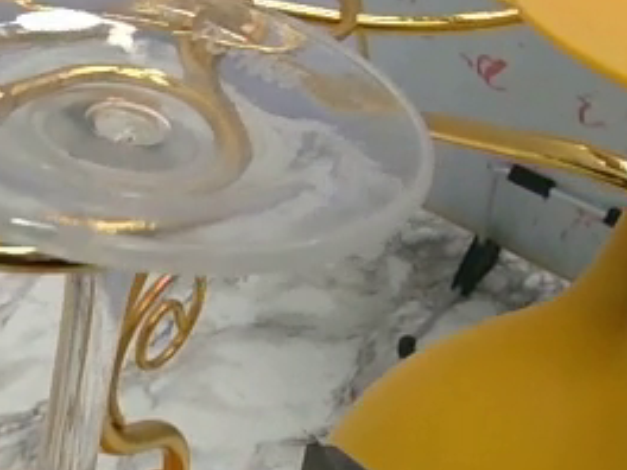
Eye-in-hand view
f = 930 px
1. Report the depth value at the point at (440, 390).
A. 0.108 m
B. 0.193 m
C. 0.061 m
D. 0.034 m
B
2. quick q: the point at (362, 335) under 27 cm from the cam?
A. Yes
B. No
B
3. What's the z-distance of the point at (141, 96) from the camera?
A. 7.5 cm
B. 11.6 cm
B
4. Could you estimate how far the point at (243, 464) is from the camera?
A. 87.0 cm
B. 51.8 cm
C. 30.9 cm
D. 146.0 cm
B
